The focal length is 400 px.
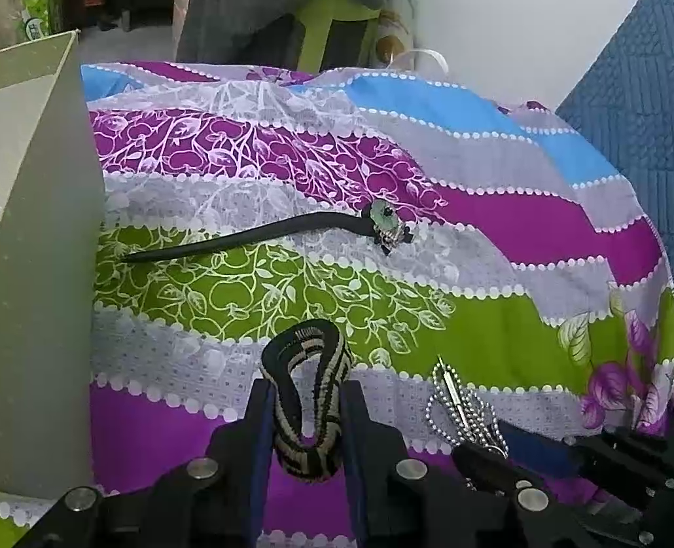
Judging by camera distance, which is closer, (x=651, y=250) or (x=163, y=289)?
(x=163, y=289)

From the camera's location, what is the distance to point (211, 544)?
6.2cm

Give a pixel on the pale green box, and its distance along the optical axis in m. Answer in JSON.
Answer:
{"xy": [53, 240], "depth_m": 0.112}

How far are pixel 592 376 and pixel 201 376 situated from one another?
266 mm

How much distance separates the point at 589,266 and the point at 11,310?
34.5 centimetres

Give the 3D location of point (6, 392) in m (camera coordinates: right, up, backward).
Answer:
(-0.079, -0.028, -0.070)

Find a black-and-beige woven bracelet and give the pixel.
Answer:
(308, 371)

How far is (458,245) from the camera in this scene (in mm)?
263

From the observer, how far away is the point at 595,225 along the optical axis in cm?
33.8

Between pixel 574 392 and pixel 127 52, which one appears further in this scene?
pixel 127 52

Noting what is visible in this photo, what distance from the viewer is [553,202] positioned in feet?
0.998

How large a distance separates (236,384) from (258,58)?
689 millimetres

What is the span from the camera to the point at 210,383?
0.170 m

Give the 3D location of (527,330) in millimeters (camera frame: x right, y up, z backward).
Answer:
(122, -35, -236)

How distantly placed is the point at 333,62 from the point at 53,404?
29.23 inches

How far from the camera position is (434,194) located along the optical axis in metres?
0.266

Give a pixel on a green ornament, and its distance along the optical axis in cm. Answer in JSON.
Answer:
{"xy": [262, 237], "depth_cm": 22.0}

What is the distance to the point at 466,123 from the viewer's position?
33.2cm

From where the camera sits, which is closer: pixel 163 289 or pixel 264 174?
pixel 163 289

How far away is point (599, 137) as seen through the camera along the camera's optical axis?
0.361 meters
